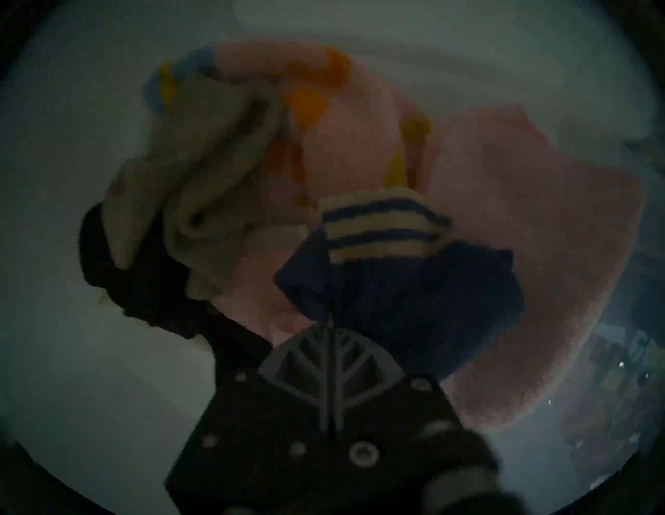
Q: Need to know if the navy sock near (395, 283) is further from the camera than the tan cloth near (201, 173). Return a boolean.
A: False
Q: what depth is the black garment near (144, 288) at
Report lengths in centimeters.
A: Roughly 15.6 cm.
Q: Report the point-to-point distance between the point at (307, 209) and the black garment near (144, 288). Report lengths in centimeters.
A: Roughly 12.1 cm.
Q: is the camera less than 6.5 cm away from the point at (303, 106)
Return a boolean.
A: False
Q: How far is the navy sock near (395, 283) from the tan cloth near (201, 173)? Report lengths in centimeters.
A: Roughly 12.2 cm.
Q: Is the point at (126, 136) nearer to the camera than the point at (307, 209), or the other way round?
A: The point at (307, 209).
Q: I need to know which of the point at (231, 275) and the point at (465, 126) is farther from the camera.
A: The point at (231, 275).
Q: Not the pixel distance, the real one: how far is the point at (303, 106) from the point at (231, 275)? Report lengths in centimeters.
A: Roughly 11.1 cm.
